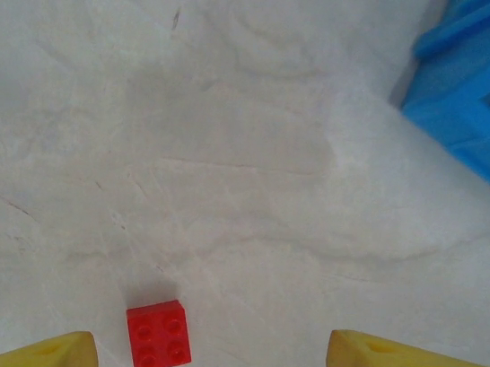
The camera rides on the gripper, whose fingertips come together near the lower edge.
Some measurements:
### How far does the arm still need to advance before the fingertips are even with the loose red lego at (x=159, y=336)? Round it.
The loose red lego at (x=159, y=336): 7 cm.

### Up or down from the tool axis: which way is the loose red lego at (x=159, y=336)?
You'd move down.

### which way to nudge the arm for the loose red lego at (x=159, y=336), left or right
Hmm, left.

